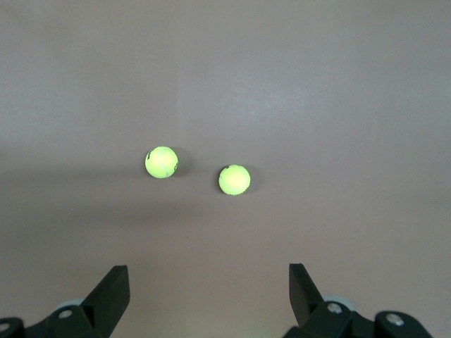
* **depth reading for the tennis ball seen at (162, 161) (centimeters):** 54.8
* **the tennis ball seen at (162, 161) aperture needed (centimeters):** 6.5
